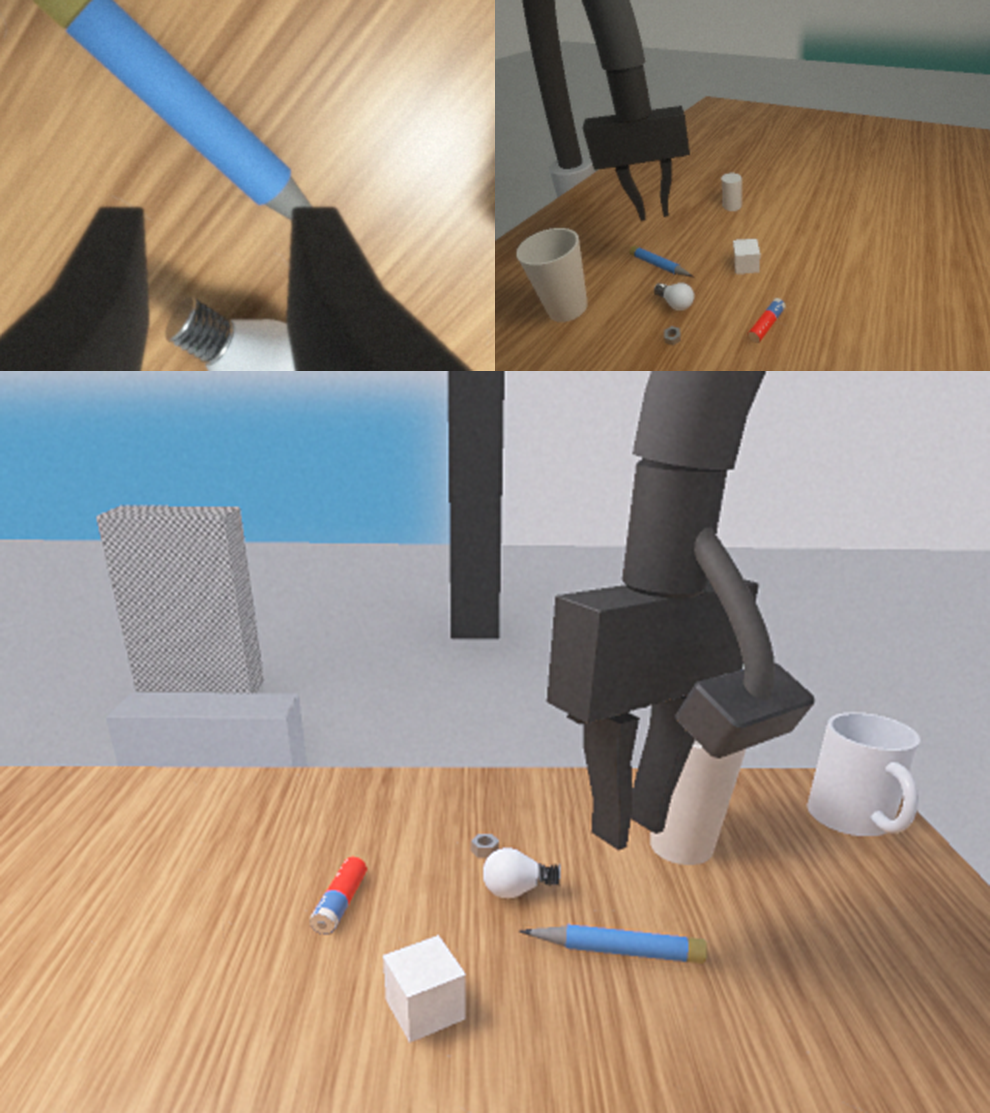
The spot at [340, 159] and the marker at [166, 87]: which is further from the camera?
spot at [340, 159]
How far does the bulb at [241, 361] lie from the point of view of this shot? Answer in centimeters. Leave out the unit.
19.8
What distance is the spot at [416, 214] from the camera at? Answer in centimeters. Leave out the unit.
21.5
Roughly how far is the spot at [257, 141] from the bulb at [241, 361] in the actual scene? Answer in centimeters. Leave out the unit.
7.2
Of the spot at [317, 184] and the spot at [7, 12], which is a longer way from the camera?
spot at [317, 184]
